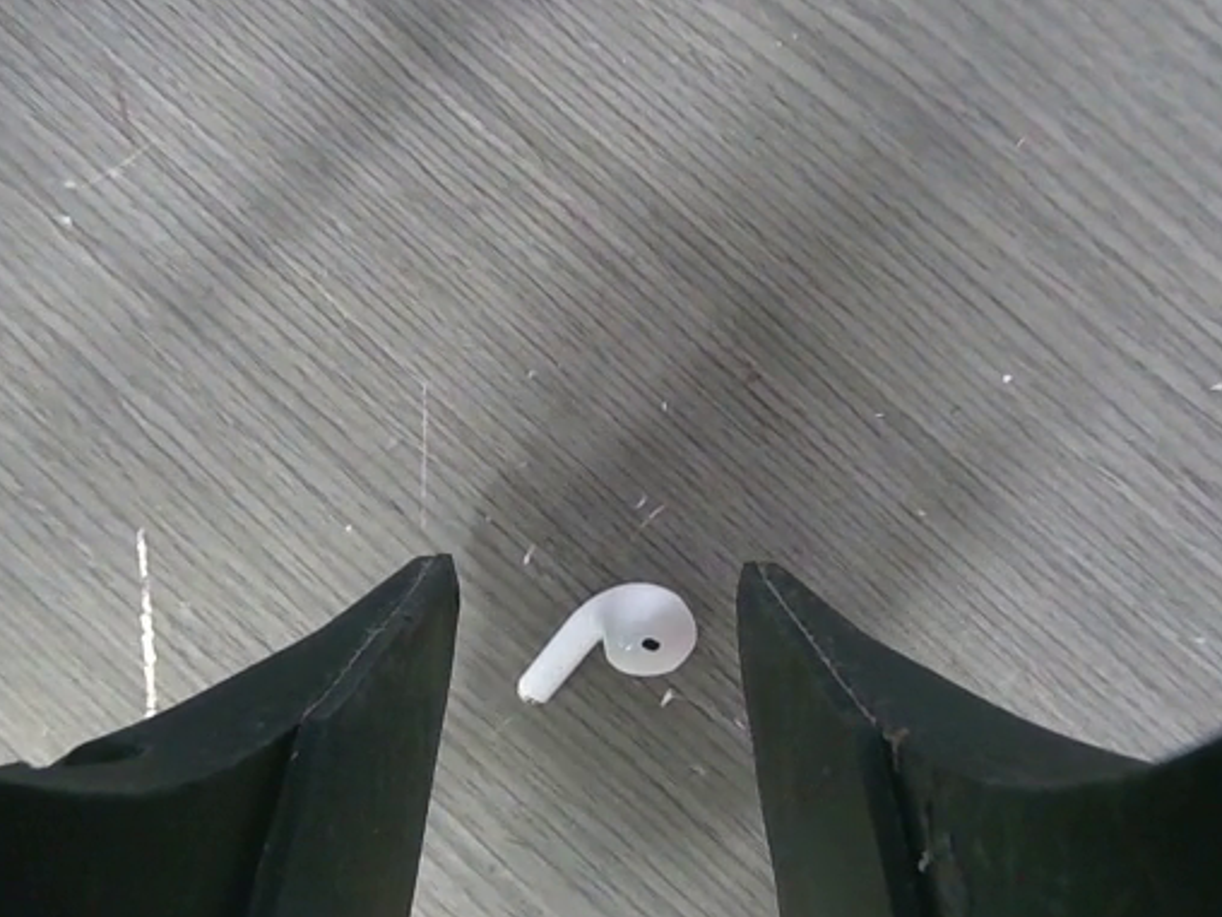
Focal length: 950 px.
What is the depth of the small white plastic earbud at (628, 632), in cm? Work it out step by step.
Real size ≈ 2.8 cm
Endpoints: (536, 655), (691, 617)
Apparent size = √((691 − 536)² + (655 − 617)²) = 160 px
Depth = focal length × real size / apparent size = 950 × 2.8 / 160 = 16.6 cm
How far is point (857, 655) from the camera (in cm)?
10.1
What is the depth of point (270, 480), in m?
0.170
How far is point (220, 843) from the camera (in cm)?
6.3
